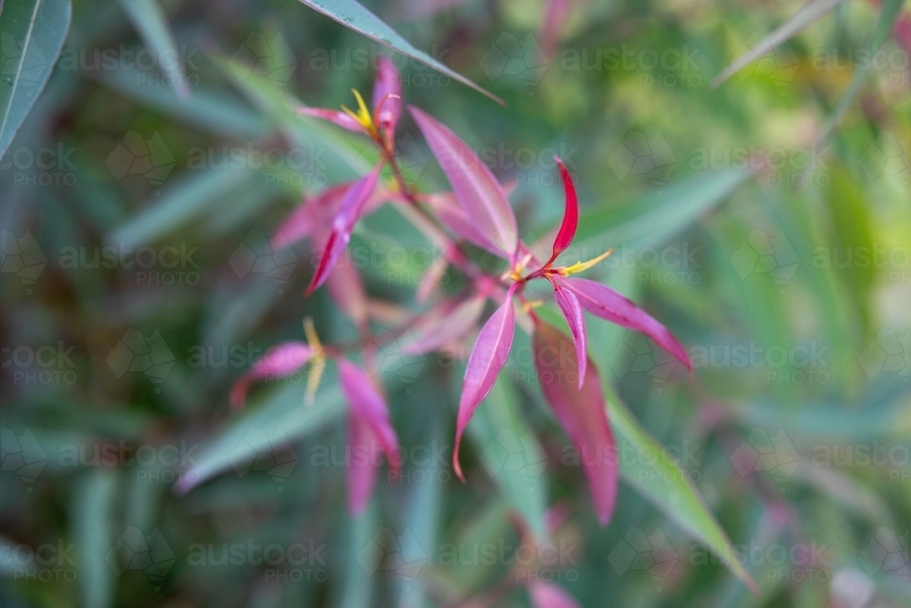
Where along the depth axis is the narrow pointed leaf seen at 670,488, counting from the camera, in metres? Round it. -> The narrow pointed leaf seen at 670,488 sits about 0.30 m away.
